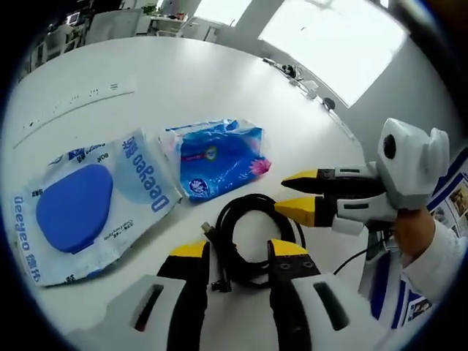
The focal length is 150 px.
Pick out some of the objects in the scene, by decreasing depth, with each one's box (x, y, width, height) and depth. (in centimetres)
blue tissue packet: [166, 120, 105, 81]; 18.3 cm
coiled black cable: [203, 194, 103, 98]; 12.2 cm

